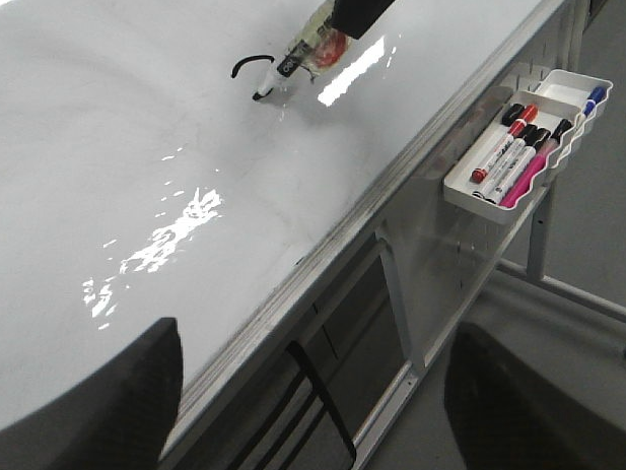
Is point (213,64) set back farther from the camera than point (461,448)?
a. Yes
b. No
a
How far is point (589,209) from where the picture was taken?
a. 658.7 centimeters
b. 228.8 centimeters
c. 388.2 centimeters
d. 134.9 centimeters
d
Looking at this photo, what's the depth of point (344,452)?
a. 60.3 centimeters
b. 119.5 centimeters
a
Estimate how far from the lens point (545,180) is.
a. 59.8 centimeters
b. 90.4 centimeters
a
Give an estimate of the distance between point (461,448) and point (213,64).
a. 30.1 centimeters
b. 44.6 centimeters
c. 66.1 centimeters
a
